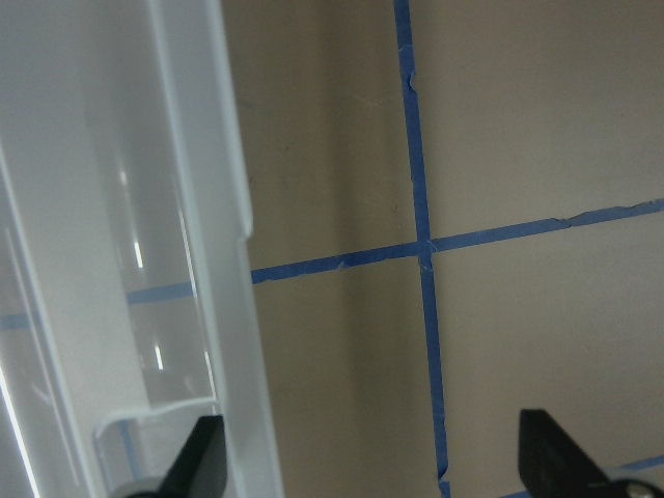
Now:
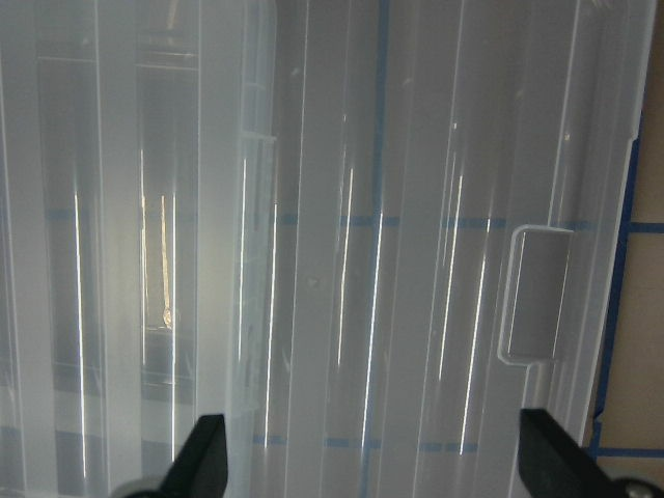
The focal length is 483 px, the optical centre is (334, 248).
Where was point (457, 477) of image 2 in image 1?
out of view
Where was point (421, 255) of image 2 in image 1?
[167, 336]
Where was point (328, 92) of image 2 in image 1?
out of view
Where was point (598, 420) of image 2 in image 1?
[443, 480]
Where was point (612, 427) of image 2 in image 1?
[463, 480]
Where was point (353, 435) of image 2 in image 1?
out of view
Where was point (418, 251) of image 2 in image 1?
[161, 332]
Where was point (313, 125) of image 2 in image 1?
out of view
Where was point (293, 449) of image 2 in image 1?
out of view
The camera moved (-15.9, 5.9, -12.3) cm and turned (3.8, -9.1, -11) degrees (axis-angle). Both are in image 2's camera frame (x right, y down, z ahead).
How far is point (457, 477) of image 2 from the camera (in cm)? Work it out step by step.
Same point in image 1: out of view, so can't triangulate
Depth ≈ 51.7 cm
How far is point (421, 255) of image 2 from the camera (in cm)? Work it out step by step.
Same point in image 1: (167, 336)
Lens distortion: small
With the camera's turn undone = (167, 336) rotated by (-3.8, 9.1, 11) degrees = (231, 339)
Disparity in x = 231 − 421 = -190 px
Pixels from centre = 231 − 334 = -103 px
Depth = (focal length × move right − pixels from centre × move ahead) ÷ disparity = (483 × (-15.9) − (-103) × (-12.3)) ÷ (-190) = (-7679.7 − 1266.9) ÷ (-190) = -8946.6 ÷ (-190) = 47.1 cm
